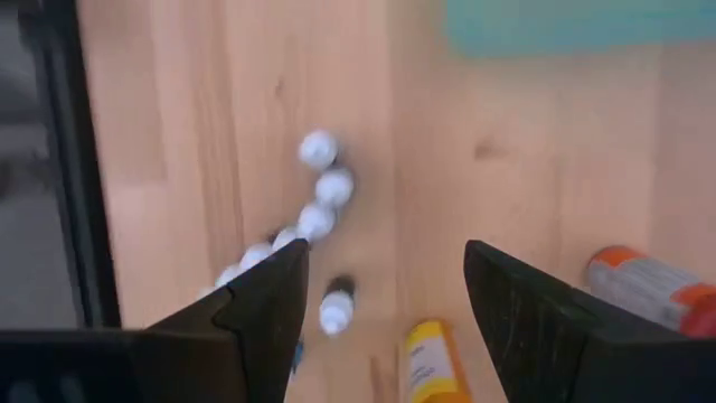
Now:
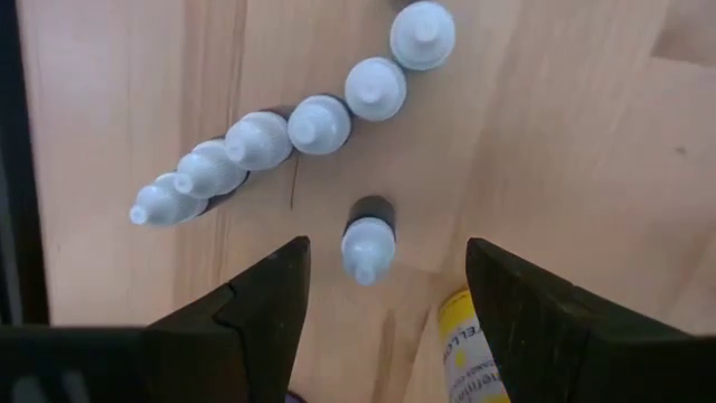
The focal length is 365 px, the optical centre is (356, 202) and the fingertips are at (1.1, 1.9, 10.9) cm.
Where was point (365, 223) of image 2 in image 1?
[332, 295]
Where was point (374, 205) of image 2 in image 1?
[339, 282]
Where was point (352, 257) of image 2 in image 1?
[325, 320]
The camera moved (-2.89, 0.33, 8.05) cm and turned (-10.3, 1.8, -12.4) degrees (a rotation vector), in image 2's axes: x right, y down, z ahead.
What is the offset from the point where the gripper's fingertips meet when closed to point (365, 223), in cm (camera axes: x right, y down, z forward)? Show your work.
Match in image 1: (332, 295)
Lens distortion: small
Without the rotation = (332, 295) rotated by (10.3, -1.8, 12.4) degrees = (309, 220)
Disparity in x = 309 - 365 = -56 px
Pixels from centre = 309 - 356 = -47 px
Depth = (focal length * move right - pixels from centre * move ahead) / disparity = (365 * (-2.89) - (-47) * 8.05) / (-56) = (-1054.85 - (-378.35)) / (-56) = -676.5 / (-56) = 12.1 cm
Right of the camera = (x - centre x) * depth / focal length = (365 - 356) * 12.1 / 365 = 0.3 cm
Down from the camera = (y - centre y) * depth / focal length = (223 - 202) * 12.1 / 365 = 0.7 cm
Offset = (right, down, depth) - fingertips = (0.3, 0.7, 12.1) - (1.1, 1.9, 10.9) = (-0.8, -1.2, 1.2) cm
Between the fingers? maybe
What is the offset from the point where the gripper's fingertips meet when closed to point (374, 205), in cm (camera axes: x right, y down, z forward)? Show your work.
Match in image 1: (339, 282)
Lens distortion: small
Without the rotation = (339, 282) rotated by (10.3, -1.8, 12.4) degrees = (319, 209)
Disparity in x = 319 - 374 = -55 px
Pixels from centre = 319 - 356 = -37 px
Depth = (focal length * move right - pixels from centre * move ahead) / disparity = (365 * (-2.89) - (-37) * 8.05) / (-55) = (-1054.85 - (-297.85)) / (-55) = -757 / (-55) = 13.8 cm
Right of the camera = (x - centre x) * depth / focal length = (374 - 356) * 13.8 / 365 = 0.7 cm
Down from the camera = (y - centre y) * depth / focal length = (205 - 202) * 13.8 / 365 = 0.1 cm
Offset = (right, down, depth) - fingertips = (0.7, 0.1, 13.8) - (1.1, 1.9, 10.9) = (-0.4, -1.8, 2.9) cm
Between the fingers? no
